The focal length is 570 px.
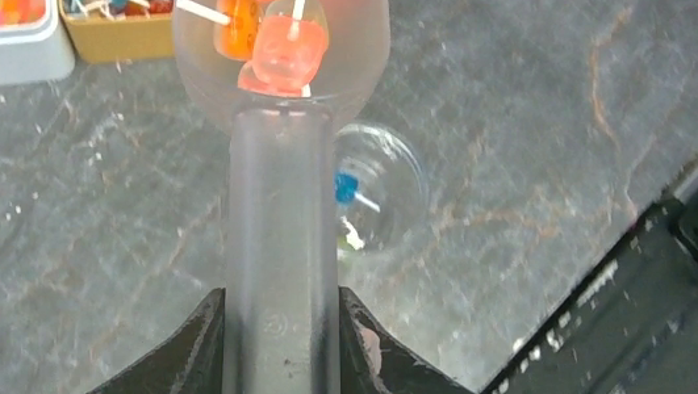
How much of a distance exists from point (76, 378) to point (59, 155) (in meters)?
0.14

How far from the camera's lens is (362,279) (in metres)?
0.39

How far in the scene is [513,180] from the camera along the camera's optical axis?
43.3 cm

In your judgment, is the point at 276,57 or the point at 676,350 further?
the point at 676,350

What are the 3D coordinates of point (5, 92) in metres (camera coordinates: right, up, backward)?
(-0.229, 0.070, -0.360)

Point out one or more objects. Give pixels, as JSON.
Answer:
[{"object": "clear plastic scoop", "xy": [281, 216]}]

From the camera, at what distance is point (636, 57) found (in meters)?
0.49

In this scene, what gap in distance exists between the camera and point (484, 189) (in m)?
0.42

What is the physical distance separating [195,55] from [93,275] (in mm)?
248

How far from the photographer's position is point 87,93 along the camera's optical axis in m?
0.37

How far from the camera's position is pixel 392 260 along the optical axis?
0.39 m

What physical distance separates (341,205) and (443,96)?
0.388 feet

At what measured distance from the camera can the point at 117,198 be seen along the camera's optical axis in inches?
14.15

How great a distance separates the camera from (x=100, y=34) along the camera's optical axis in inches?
13.81

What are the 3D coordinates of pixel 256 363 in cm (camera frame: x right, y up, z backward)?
(-1.9, -3.4, -11.2)

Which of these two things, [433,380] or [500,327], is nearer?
[433,380]

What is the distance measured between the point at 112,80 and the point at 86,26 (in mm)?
48

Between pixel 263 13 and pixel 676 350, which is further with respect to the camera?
pixel 676 350
